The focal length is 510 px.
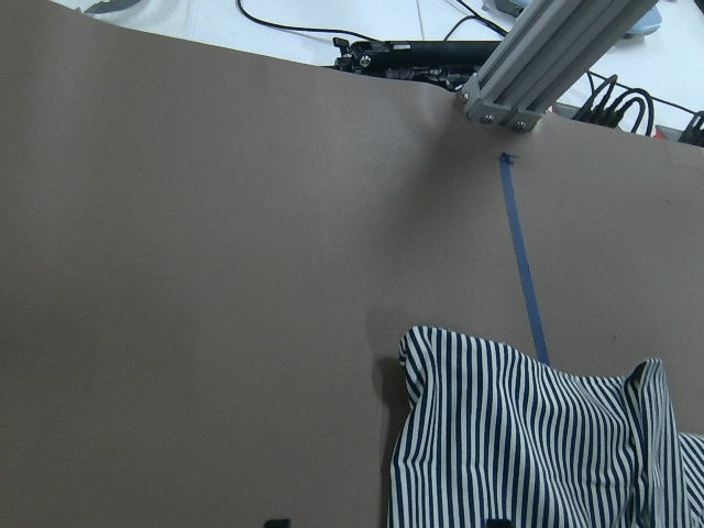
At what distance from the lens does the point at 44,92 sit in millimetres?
318

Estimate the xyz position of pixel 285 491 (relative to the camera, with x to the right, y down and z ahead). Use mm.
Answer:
(-36, 121, 277)

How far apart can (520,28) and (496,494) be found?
31.9 centimetres

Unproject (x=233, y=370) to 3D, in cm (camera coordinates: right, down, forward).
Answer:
(-6.8, 5.9, 29.2)

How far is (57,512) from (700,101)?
0.937m

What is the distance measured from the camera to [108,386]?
0.877 feet

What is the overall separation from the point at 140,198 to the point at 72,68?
0.337 ft

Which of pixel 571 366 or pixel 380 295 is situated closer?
pixel 380 295

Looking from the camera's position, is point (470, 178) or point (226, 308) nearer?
point (226, 308)

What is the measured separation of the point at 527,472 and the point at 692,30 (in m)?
0.903

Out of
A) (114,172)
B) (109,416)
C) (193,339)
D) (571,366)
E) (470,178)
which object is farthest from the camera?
(470,178)

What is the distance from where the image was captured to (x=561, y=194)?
1.446ft

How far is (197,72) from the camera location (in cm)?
36.3

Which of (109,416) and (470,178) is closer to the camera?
(109,416)

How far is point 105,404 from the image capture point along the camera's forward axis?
0.865 feet

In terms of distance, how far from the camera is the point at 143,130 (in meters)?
0.331

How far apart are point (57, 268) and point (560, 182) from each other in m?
0.389

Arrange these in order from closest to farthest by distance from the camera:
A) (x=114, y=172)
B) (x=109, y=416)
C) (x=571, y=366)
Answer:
1. (x=109, y=416)
2. (x=114, y=172)
3. (x=571, y=366)

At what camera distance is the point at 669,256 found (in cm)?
45.8

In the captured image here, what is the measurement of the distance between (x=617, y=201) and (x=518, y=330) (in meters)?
0.183

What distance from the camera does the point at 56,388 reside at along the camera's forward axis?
0.850 ft

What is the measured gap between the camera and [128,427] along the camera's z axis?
26.3 cm

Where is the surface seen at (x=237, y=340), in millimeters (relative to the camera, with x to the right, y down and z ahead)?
(-68, 43, 299)
